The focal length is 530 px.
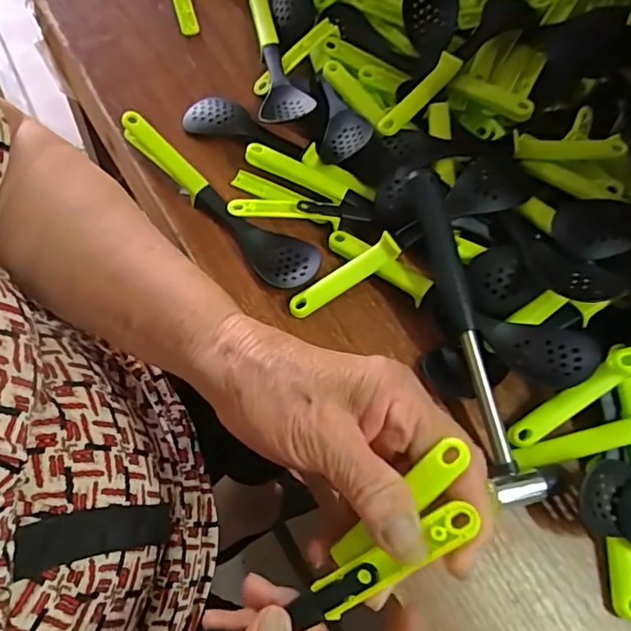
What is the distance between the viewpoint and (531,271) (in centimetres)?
34.3

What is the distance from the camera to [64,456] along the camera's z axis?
258 millimetres

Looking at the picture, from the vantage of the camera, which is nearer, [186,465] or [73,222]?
[73,222]

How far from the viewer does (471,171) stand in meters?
0.38

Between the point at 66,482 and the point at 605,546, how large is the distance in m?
0.30

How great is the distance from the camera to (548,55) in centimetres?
44.3

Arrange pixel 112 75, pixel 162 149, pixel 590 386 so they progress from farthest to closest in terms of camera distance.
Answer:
pixel 112 75 → pixel 162 149 → pixel 590 386

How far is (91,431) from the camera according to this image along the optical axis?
278 mm

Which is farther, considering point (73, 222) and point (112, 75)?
point (112, 75)

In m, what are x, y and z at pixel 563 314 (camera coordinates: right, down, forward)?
(0.151, 0.003, 0.357)

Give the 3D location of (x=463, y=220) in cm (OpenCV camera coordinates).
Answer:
(9.1, -5.8, 36.5)

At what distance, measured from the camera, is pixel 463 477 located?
0.692 feet

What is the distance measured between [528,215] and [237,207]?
0.19 meters

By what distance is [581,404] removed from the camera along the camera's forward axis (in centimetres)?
32.7

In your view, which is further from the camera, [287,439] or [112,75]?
[112,75]

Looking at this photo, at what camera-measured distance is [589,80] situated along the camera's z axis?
1.443 ft

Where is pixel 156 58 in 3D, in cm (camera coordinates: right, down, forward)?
(-13.5, -20.7, 44.1)

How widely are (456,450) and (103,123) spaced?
36.6cm

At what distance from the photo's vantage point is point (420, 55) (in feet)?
1.45

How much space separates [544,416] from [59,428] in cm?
27.6

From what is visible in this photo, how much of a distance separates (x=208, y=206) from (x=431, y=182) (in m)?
0.15

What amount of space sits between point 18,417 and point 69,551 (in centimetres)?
7.4

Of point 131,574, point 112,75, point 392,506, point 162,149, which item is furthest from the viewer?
point 112,75
